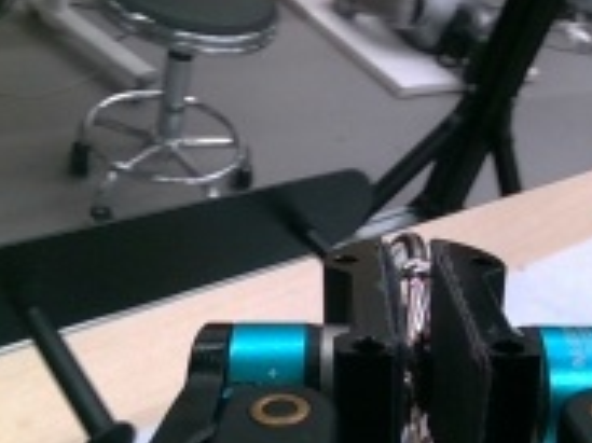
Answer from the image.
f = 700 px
1. Estimate the camera's range to the spot at pixel (512, 337).
The photo places the spot at pixel (512, 337) at a depth of 8 cm.
2. Which is farther away in this picture, the spot at pixel (296, 405) or the spot at pixel (63, 27)?
Comparing the spot at pixel (296, 405) with the spot at pixel (63, 27), the object at greater depth is the spot at pixel (63, 27).
3. which one is more distant the spot at pixel (367, 169) or the spot at pixel (370, 14)
Of the spot at pixel (367, 169) and the spot at pixel (370, 14), the more distant from the viewpoint is the spot at pixel (370, 14).
